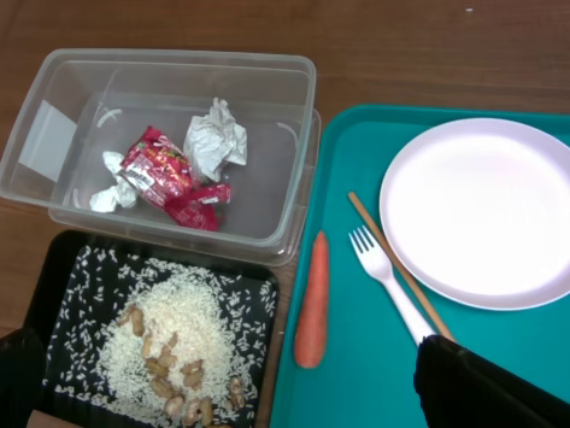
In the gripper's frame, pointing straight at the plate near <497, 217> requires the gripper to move down.
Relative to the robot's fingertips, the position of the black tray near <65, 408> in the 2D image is lower.
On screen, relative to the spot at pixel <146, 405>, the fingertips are higher.
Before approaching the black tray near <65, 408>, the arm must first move 7 inches left and 12 inches down.
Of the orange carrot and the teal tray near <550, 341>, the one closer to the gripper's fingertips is the orange carrot.
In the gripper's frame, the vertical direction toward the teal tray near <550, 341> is down.
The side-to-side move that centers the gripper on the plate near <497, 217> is 10 inches right.
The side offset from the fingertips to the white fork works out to 5 inches right.
